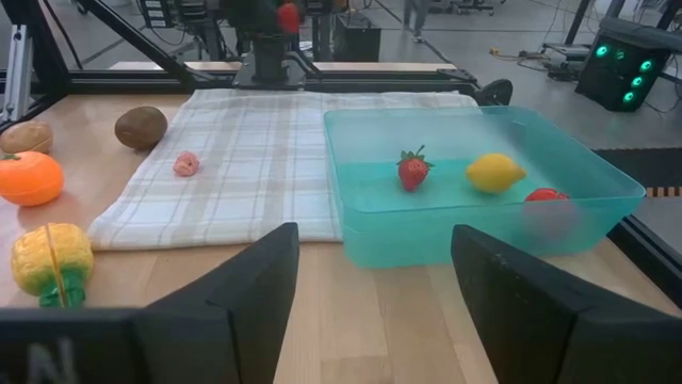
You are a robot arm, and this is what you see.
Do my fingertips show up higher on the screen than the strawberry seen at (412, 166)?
No.
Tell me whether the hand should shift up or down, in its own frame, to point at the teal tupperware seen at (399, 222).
Down.
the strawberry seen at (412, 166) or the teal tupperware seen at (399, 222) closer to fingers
The teal tupperware.
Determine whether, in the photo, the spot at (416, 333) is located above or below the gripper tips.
Below.
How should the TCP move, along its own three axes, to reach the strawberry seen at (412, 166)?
69 mm to the right; 53 mm down; 265 mm forward.
